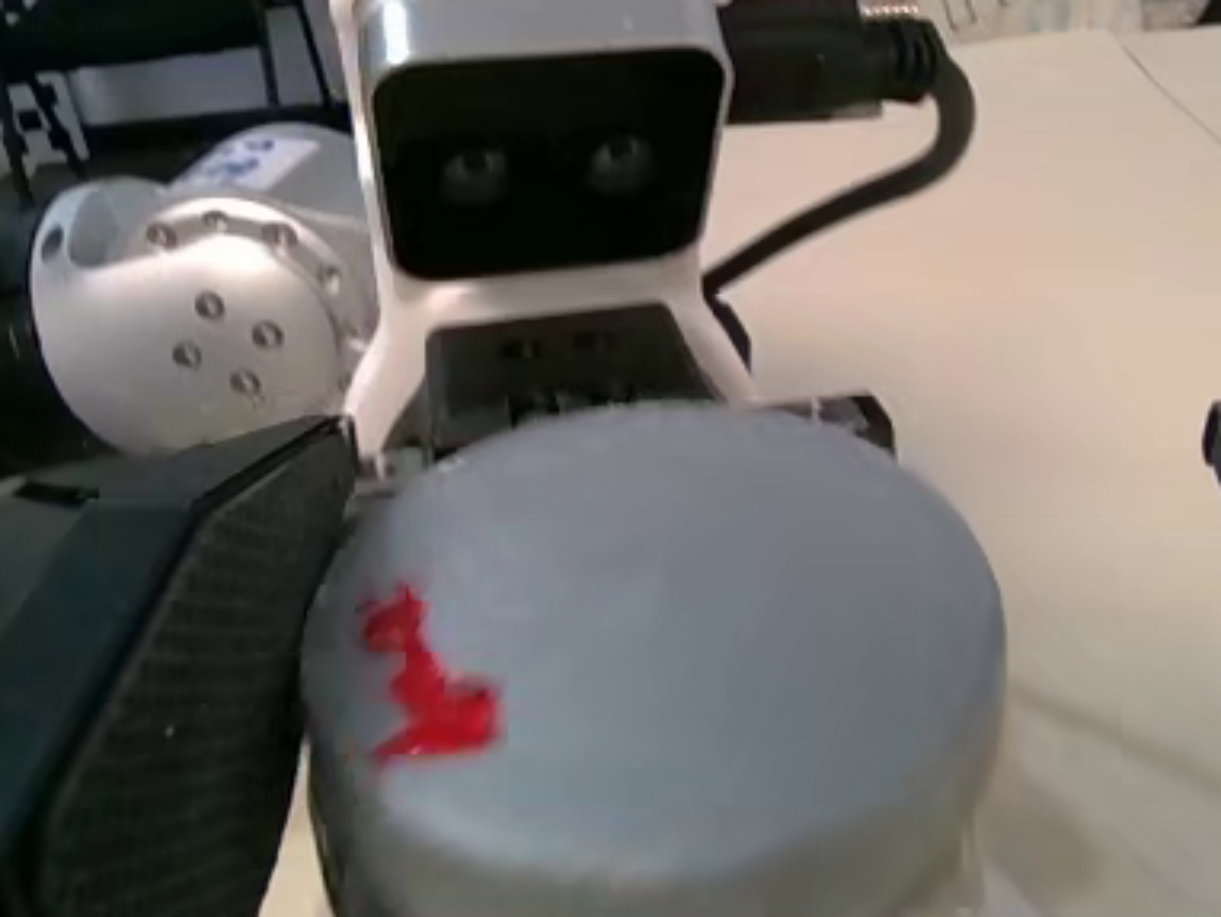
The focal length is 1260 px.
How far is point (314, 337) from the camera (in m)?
0.25
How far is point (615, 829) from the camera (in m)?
0.07
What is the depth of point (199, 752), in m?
0.07
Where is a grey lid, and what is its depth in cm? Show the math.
Position in the image: (730, 618)
Edge pixels: (305, 685), (1002, 685)
Size in the image = 1002 - 305 = 697 px
True size ≈ 4.6 cm
Distance = focal length × true size / size in the image = 1260 × 4.6 / 697 = 8.3 cm
